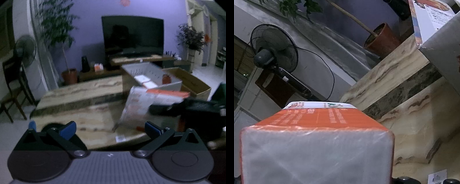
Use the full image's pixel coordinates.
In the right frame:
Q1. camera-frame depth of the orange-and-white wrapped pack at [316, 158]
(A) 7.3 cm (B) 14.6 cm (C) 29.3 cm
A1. A

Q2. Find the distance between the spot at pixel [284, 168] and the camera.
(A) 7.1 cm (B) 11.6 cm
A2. A

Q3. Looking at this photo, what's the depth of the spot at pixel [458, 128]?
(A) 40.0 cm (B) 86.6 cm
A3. A

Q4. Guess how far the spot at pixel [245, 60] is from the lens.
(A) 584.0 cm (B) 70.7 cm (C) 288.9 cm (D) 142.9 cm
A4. C

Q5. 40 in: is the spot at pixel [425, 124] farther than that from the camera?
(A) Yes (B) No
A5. B

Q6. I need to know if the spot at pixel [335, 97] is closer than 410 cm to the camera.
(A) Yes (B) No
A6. A

